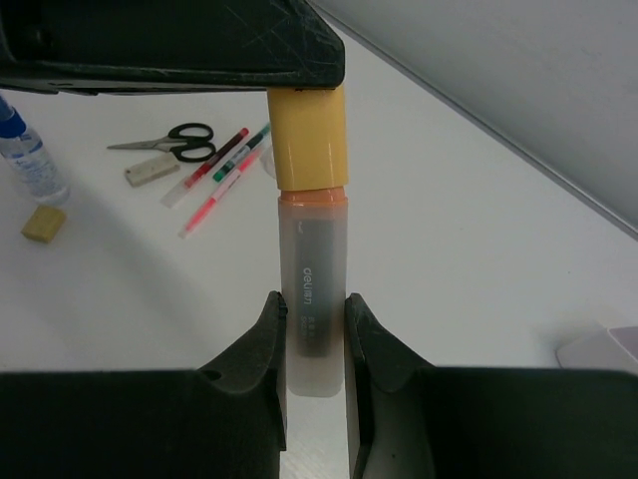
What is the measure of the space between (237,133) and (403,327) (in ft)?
0.980

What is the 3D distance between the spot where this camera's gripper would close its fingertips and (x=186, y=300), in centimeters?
25.0

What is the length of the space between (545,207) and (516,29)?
251mm

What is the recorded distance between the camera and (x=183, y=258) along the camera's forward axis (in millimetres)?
383

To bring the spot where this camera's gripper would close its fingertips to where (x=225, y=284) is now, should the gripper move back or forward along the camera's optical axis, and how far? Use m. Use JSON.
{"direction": "forward", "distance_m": 0.230}

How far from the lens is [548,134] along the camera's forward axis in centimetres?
58.7

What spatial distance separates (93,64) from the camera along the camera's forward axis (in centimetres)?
9.2

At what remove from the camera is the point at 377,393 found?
0.228 feet

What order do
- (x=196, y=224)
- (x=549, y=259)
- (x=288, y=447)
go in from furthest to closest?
(x=549, y=259), (x=196, y=224), (x=288, y=447)

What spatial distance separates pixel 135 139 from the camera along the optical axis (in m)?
0.444

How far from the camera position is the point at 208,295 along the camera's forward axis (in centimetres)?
37.0

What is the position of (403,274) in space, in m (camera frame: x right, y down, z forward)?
(0.086, 0.035, 0.425)

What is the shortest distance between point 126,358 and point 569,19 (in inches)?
25.09

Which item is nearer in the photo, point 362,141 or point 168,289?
point 168,289

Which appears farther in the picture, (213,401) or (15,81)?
(15,81)

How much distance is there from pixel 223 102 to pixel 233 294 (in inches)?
10.42

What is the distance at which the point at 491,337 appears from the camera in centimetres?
40.7

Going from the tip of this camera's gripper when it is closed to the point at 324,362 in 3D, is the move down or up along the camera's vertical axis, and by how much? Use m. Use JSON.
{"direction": "down", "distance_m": 0.018}

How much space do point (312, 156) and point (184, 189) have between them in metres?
0.338

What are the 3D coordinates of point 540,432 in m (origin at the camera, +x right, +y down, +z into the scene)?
(0.017, 0.015, 0.031)

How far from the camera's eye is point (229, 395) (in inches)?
2.09

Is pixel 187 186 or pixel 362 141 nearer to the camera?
pixel 187 186

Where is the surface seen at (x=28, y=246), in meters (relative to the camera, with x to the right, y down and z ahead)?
(-0.273, 0.004, 0.358)

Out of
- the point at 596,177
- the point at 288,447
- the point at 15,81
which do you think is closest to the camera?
the point at 15,81

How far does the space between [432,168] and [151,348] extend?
1.285 feet

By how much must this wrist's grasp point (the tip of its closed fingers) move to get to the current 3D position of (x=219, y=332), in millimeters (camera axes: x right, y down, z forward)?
(-92, 59, 206)

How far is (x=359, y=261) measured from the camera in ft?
1.385
